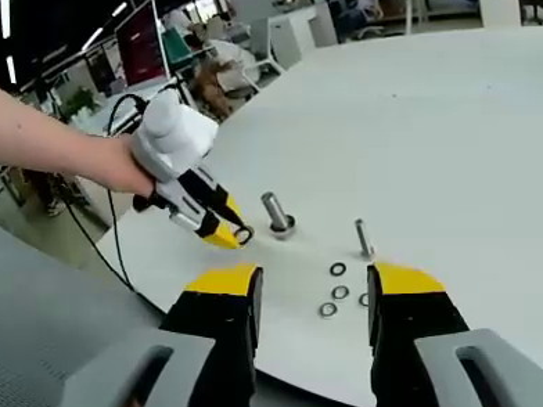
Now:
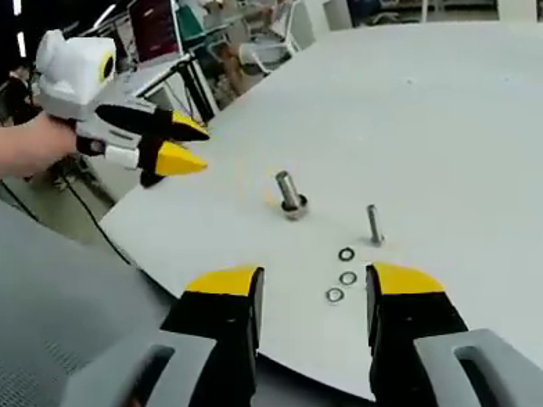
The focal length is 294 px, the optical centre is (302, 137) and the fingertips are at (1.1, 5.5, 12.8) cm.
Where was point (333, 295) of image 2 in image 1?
[327, 310]
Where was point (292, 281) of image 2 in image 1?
[285, 298]
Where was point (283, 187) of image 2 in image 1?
[269, 208]
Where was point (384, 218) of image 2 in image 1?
[372, 230]
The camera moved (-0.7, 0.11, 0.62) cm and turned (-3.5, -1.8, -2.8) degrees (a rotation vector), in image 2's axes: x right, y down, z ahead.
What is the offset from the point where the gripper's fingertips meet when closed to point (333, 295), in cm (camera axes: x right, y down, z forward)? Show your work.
In image 1: (327, 310)
Lens distortion: too large to triangulate
Estimated depth ≈ 26.9 cm
Right of the camera ≈ 3.3 cm
Down from the camera ≈ 16.4 cm
From the fingertips = (right, down, depth) - fingertips = (3.3, 16.4, 26.9) - (1.1, 5.5, 12.8) = (2.2, 10.9, 14.1) cm
Is that point where the fingertips would close? no
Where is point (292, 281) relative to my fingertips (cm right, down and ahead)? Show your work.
In image 1: (285, 298)
Lens distortion: too large to triangulate
Estimated depth ≈ 29.6 cm
Right of the camera ≈ -1.0 cm
Down from the camera ≈ 16.0 cm
From the fingertips = (right, down, depth) - fingertips = (-1.0, 16.0, 29.6) - (1.1, 5.5, 12.8) = (-2.1, 10.5, 16.8) cm
Is that point where the fingertips would close? no
